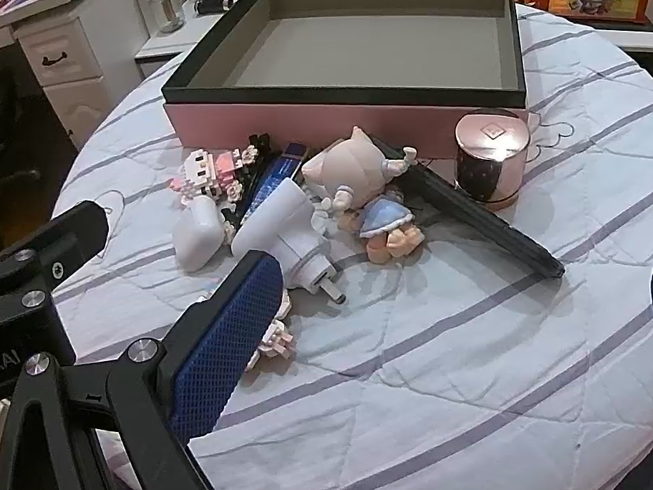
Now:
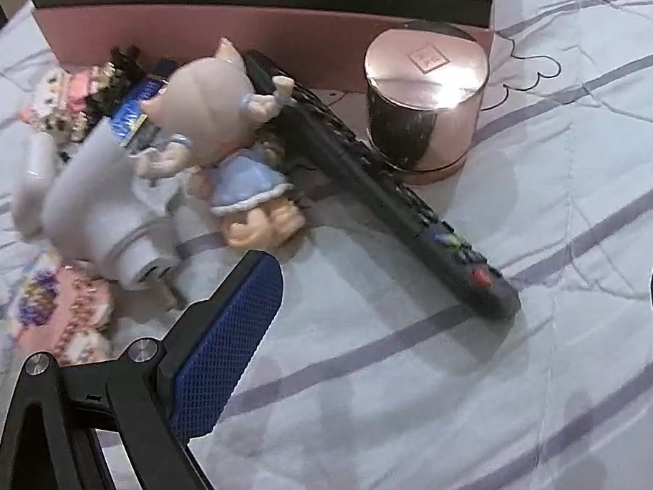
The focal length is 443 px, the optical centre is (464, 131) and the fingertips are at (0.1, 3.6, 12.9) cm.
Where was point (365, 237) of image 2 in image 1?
[462, 244]
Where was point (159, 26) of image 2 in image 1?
[280, 119]
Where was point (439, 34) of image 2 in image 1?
[495, 115]
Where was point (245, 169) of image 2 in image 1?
[385, 206]
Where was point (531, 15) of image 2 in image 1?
[549, 94]
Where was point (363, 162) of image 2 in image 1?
[462, 196]
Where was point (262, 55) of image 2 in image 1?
[373, 137]
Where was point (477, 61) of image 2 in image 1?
[521, 130]
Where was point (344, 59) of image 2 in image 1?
[430, 136]
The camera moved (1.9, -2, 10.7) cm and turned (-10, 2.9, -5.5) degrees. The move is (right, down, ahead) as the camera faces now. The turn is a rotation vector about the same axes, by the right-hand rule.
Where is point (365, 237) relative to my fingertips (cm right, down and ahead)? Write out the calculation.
In image 1: (462, 244)
Lens distortion: small
Without the rotation = (462, 244) rotated by (10, -2.9, 5.5) degrees = (433, 163)
Shift in y = 163 - 237 = -74 px
Pixels from centre = 163 - 131 = 32 px
Depth = (focal length * move down - pixels from centre * move ahead) / shift = (443 * (-2) - 32 * 10.7) / (-74) = (-886 - 342.4) / (-74) = -1228.4 / (-74) = 16.6 cm
Right of the camera: about -3.8 cm
Down from the camera: about 4.1 cm
From the fingertips = (right, down, depth) - fingertips = (-3.8, 4.1, 16.6) - (0.1, 3.6, 12.9) = (-3.9, 0.5, 3.7) cm
Between the fingers? no
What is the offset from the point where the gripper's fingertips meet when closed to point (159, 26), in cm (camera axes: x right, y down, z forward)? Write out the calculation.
In image 1: (280, 119)
Lens distortion: too large to triangulate
Depth: about 18.1 cm
Right of the camera: about -15.5 cm
Down from the camera: about -5.3 cm
From the fingertips = (right, down, depth) - fingertips = (-15.5, -5.3, 18.1) - (0.1, 3.6, 12.9) = (-15.6, -8.9, 5.2) cm
Between the fingers? no
